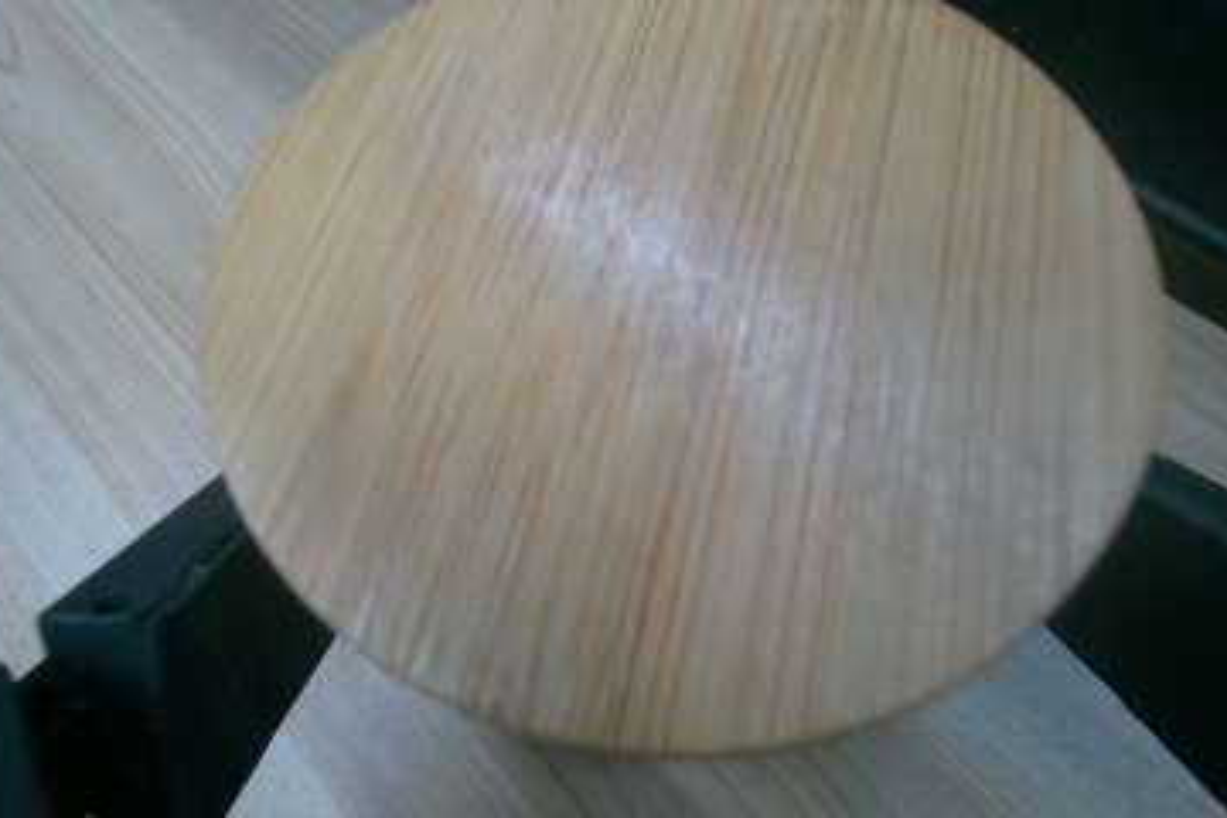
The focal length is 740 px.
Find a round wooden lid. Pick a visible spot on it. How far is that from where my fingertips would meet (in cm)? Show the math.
Where the fingertips would meet: pixel (674, 452), depth ≈ 11.2 cm
Round wooden lid: pixel (683, 315), depth ≈ 5.0 cm
Ahead = object depth - fingertip depth = 5.0 - 11.2 = -6.2 cm
Right of the fingertips ≈ -0.4 cm
Down from the fingertips ≈ -1.3 cm
Straight-line distance = √(ahead² + right² + down²) = √((-6.2)² + (-0.4)² + (-1.3)²) = 6.3 cm
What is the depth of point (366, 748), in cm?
12.0
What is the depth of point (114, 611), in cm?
5.7
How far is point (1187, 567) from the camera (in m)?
0.069
